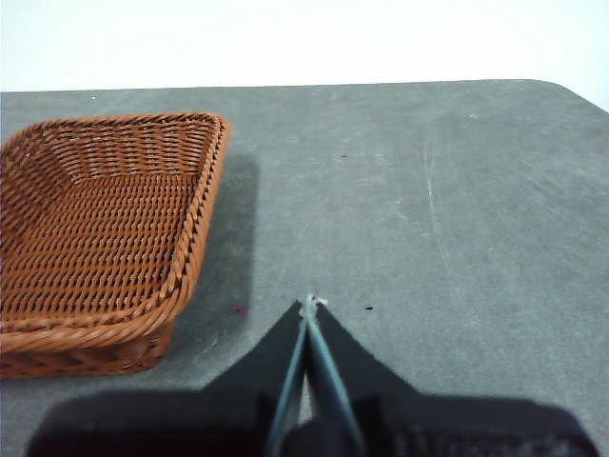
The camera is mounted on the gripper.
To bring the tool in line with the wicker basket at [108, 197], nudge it left.
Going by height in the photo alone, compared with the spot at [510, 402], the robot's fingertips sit higher.
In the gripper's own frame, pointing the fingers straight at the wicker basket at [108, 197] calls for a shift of 182 mm left and 43 mm down.
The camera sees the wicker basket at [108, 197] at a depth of 388 mm.
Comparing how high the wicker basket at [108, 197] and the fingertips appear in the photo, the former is higher.
